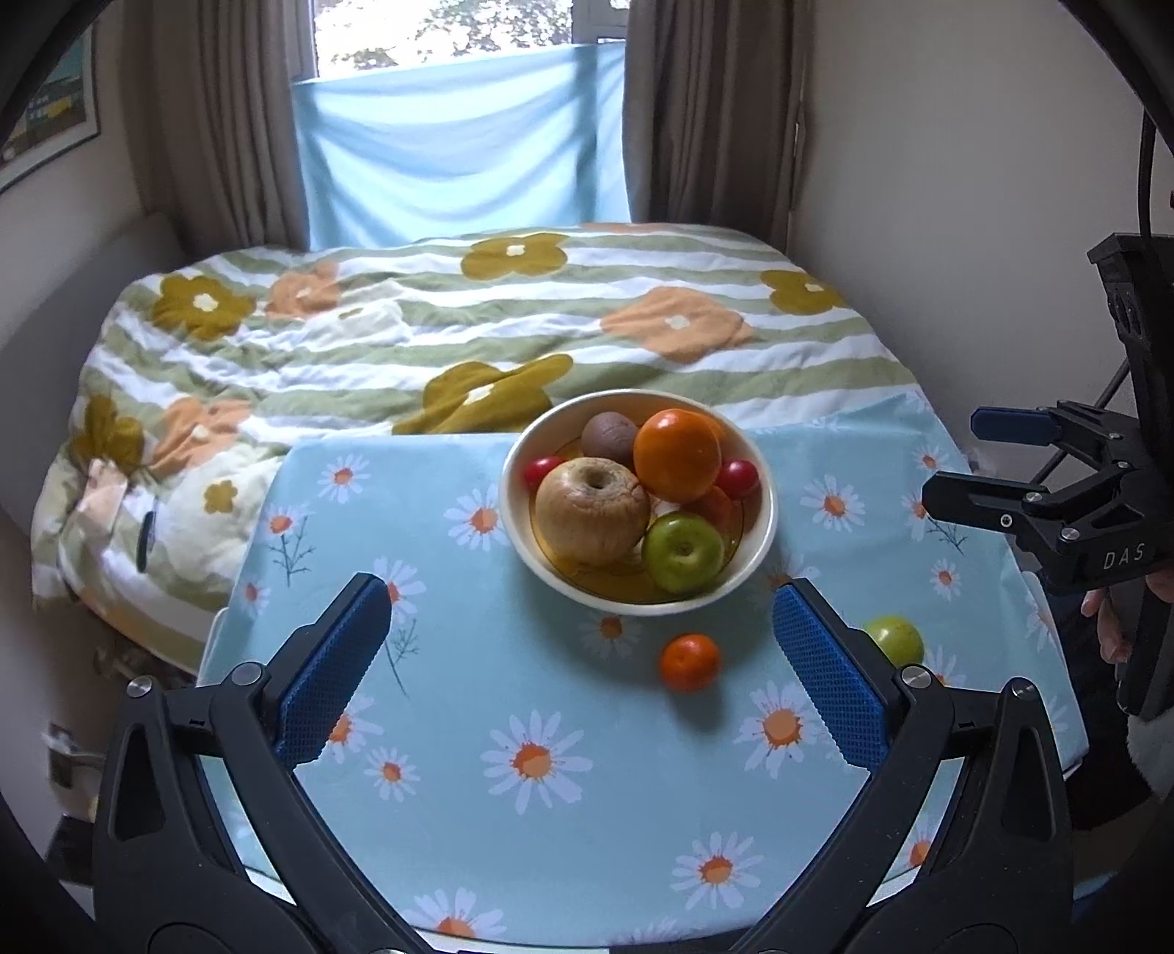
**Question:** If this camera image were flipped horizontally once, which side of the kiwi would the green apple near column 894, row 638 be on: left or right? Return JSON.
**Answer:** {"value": "left"}

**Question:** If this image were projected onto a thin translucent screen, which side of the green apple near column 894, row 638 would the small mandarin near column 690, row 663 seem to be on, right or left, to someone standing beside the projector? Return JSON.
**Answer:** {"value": "left"}

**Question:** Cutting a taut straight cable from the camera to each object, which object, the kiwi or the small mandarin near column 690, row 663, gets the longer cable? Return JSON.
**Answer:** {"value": "the kiwi"}

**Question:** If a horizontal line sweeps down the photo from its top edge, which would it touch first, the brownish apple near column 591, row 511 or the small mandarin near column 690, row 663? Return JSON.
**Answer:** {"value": "the brownish apple"}

